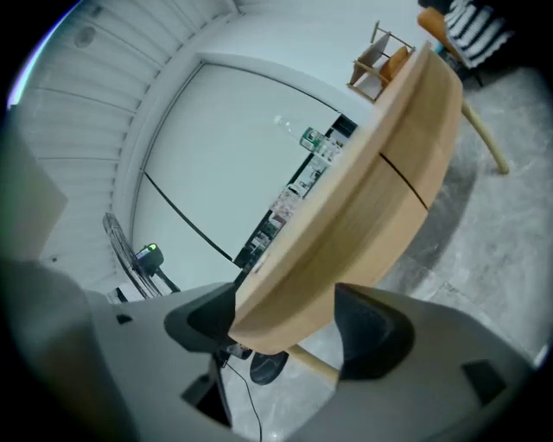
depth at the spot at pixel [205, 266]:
1383 millimetres
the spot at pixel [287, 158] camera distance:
1049 millimetres
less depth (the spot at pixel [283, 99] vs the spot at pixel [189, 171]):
The spot at pixel [283, 99]
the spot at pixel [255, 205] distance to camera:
1162 millimetres
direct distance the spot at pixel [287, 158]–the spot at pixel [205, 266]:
1470 millimetres
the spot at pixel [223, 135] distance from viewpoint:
1089 millimetres
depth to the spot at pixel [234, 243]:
1263 millimetres
